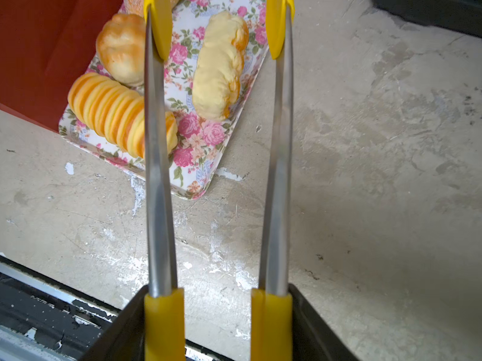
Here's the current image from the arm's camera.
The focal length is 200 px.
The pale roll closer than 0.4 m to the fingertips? Yep
